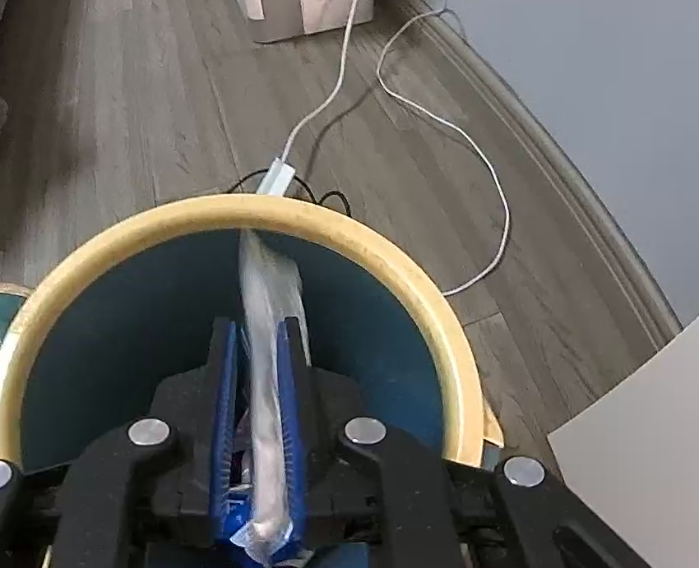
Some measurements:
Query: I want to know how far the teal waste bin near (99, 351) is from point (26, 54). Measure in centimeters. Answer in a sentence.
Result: Going straight from the teal waste bin near (99, 351) to point (26, 54) covers 92.8 centimetres.
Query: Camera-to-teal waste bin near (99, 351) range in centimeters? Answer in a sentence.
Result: The teal waste bin near (99, 351) is at a depth of 29.2 centimetres.
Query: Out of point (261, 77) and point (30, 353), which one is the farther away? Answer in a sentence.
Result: Checking point (261, 77) against point (30, 353), the farther from the camera turns out to be point (261, 77).
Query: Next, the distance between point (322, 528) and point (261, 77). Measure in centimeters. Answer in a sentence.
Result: The distance of point (322, 528) from point (261, 77) is about 79.9 centimetres.
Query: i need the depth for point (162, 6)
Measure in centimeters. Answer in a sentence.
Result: In camera coordinates, point (162, 6) has a depth of 90.7 centimetres.
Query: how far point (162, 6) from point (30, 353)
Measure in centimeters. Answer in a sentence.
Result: The distance separating point (162, 6) and point (30, 353) is roughly 94.7 centimetres.
